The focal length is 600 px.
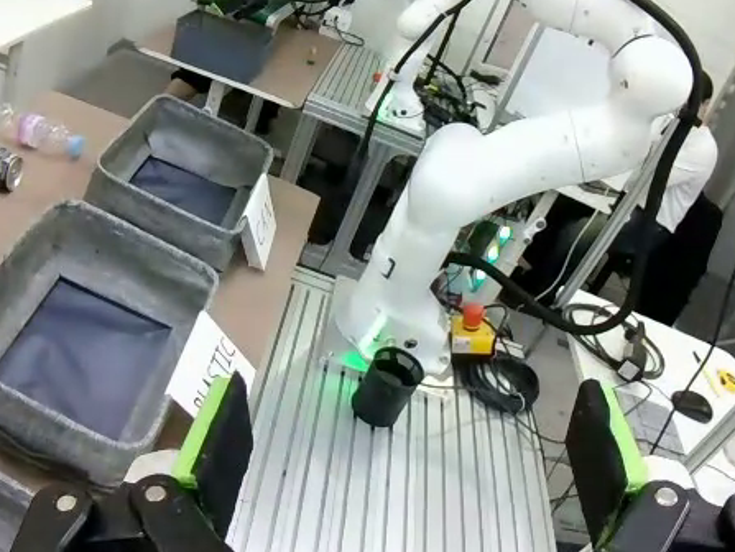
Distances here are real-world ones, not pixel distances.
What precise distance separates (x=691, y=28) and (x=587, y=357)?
123.40 inches

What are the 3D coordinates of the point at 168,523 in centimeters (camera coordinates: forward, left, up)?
(9.0, 3.3, -4.1)

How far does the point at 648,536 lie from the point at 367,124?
6.352 ft

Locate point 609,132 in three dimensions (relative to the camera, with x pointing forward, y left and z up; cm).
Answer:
(75.2, -33.0, 19.3)

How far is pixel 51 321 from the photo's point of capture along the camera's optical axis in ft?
2.08

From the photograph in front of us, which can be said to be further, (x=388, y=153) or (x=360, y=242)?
(x=360, y=242)

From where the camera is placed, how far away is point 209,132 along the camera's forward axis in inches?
38.17

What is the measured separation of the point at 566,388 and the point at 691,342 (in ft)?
1.43

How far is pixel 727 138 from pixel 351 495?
11.588 feet

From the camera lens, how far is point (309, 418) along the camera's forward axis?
2.888 ft

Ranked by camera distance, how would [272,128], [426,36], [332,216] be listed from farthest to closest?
1. [272,128]
2. [332,216]
3. [426,36]

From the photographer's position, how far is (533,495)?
3.004ft

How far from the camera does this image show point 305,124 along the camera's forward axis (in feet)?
6.53

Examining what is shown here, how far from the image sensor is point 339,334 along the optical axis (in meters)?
1.03

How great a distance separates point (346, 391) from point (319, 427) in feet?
0.32

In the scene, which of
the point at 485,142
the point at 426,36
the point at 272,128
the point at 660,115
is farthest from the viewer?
the point at 272,128

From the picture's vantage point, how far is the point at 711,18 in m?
3.11

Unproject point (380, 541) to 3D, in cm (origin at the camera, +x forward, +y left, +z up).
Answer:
(75.1, -1.8, -35.8)

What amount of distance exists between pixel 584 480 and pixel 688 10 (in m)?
3.95

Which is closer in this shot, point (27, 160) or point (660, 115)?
point (660, 115)

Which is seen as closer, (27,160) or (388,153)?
(27,160)

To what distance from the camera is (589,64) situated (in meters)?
1.79

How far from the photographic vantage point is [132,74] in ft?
10.35
